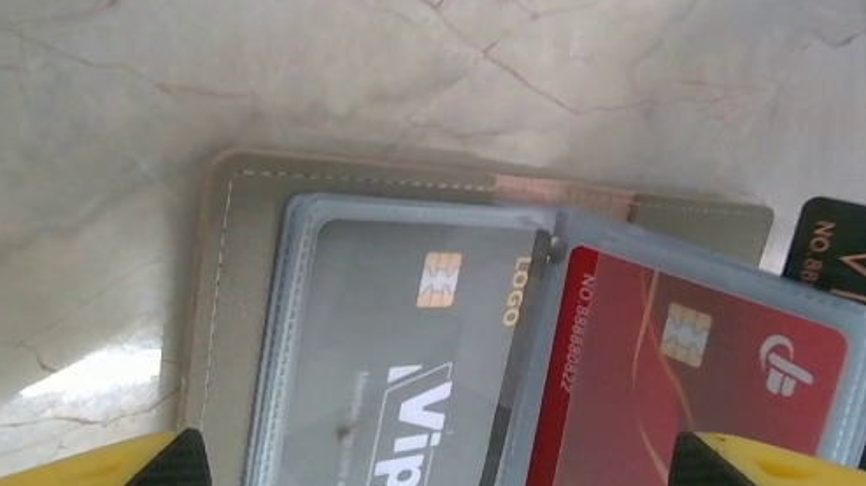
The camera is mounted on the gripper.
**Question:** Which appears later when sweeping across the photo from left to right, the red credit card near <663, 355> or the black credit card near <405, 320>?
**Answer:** The red credit card

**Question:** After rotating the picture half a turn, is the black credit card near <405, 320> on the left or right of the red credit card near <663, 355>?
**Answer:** Right

